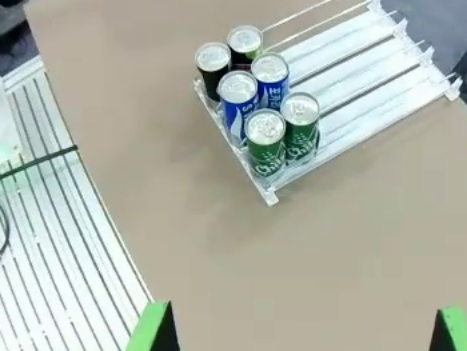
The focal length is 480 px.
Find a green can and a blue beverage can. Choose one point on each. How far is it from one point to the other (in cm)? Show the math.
Green can: at (300, 107), depth ≈ 61.7 cm
Blue beverage can: at (238, 87), depth ≈ 62.5 cm
Difference in the image plane ≈ 8.8 cm
Depth difference = 62.5 - 61.7 = 0.8 cm
Total distance = √(difference in the image plane² + depth difference²) = √(8.8² + 0.8²) = 8.8 cm
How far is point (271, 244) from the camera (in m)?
0.69
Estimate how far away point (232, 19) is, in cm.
84.8
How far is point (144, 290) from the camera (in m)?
0.80
